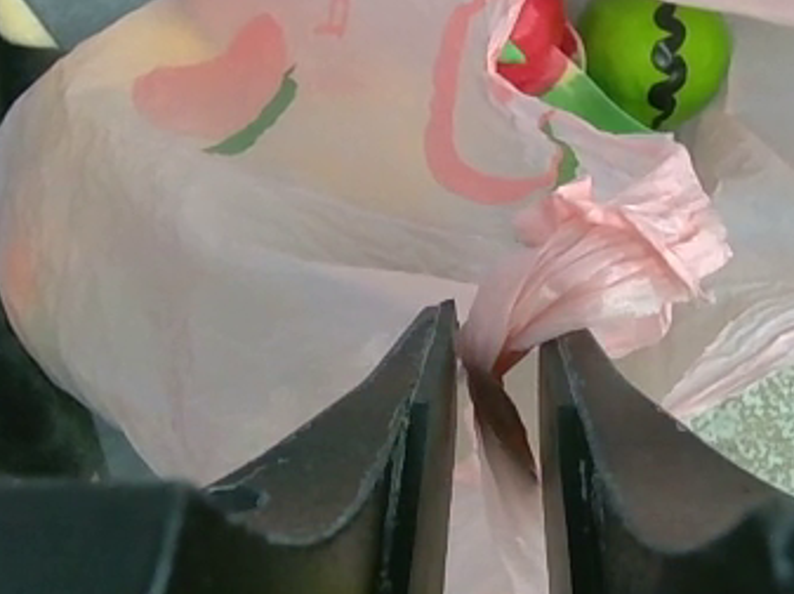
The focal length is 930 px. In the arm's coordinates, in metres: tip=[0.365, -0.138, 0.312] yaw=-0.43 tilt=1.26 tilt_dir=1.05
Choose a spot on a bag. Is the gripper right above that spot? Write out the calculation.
Bag: pixel (286, 159)
Going straight down, the gripper lands at: (494, 323)
Offset right in the image ≈ -0.030 m
Offset up in the image ≈ 0.084 m
Image right, in the arm's axes = (cos(yaw), sin(yaw)) = (cos(-0.43), sin(-0.43)) = (0.909, -0.417)
Image up, in the arm's axes = (-sin(yaw), cos(yaw)) = (0.417, 0.909)
Move = offset right × image right + offset up × image up = -0.030 × (0.909, -0.417) + 0.084 × (0.417, 0.909) = (0.008, 0.089) m
Target = tip + move = (0.365, -0.138) + (0.008, 0.089) = (0.373, -0.049) m
Distance to move = √(0.008² + 0.089²) = 0.089 m
Lined up (within 0.02 m)? 0.089 ≥ 0.02, so no
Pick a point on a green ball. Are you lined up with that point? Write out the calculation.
Green ball: pixel (658, 53)
Going straight down, the gripper lands at: (494, 323)
Offset right in the image ≈ 0.147 m
Offset up in the image ≈ 0.200 m
Image right, in the arm's axes = (cos(yaw), sin(yaw)) = (cos(-0.43), sin(-0.43)) = (0.909, -0.417)
Image up, in the arm's axes = (-sin(yaw), cos(yaw)) = (0.417, 0.909)
Move = offset right × image right + offset up × image up = 0.147 × (0.909, -0.417) + 0.200 × (0.417, 0.909) = (0.217, 0.121) m
Target = tip + move = (0.365, -0.138) + (0.217, 0.121) = (0.582, -0.017) m
Distance to move = √(0.217² + 0.121²) = 0.248 m
Lined up (within 0.02 m)? 0.248 ≥ 0.02, so no
